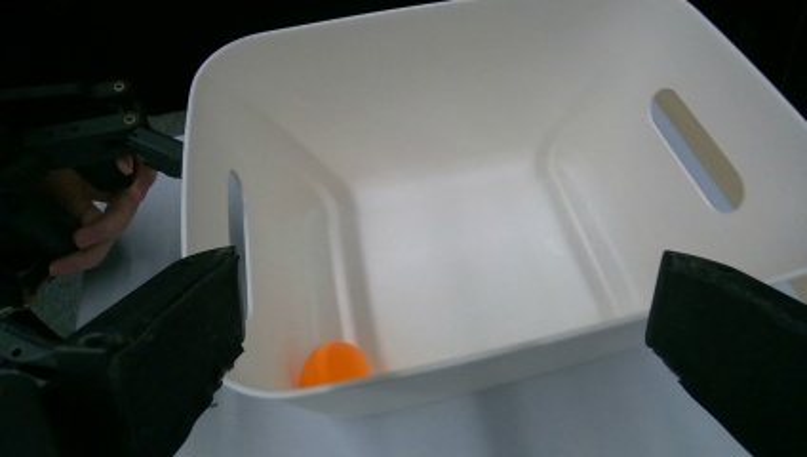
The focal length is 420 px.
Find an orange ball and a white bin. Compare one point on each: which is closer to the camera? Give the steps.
Orange ball: at (337, 362), depth ≈ 25.4 cm
White bin: at (440, 139), depth ≈ 30.8 cm
Compare the depths: 25.4 < 30.8
Closer to the camera: orange ball
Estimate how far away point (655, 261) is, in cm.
26.8
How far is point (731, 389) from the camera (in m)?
0.07
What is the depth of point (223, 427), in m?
0.26
